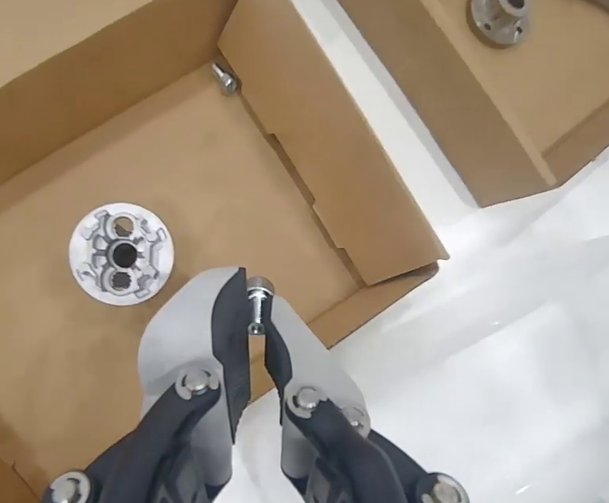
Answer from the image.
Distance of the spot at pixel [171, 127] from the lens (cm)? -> 28.2 cm
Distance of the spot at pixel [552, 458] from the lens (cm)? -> 34.1 cm
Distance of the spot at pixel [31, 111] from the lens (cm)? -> 21.3 cm
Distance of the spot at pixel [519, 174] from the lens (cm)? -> 28.1 cm
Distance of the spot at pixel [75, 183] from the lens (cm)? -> 25.4 cm
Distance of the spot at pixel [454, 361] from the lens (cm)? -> 32.6 cm
